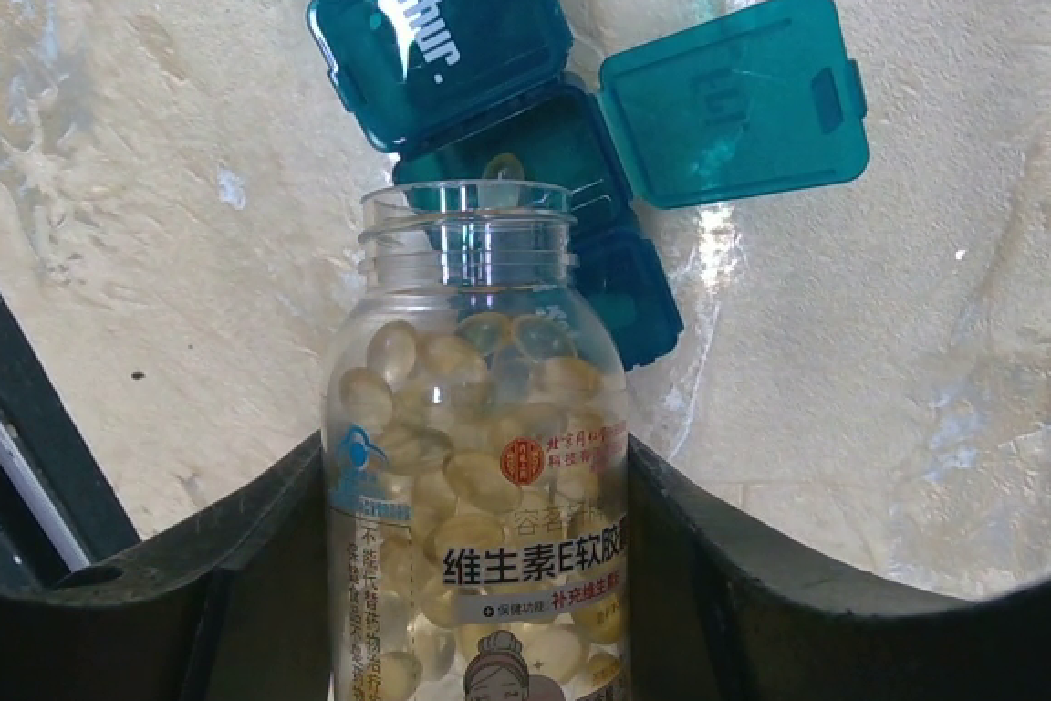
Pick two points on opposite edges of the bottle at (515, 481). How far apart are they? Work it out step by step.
True size ≈ 4.6 cm
Endpoints: (328, 484), (625, 480)
Apparent size = √((625 - 328)² + (484 - 480)²) = 297 px
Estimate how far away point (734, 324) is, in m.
0.16
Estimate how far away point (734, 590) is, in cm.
7.3
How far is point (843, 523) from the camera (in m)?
0.19
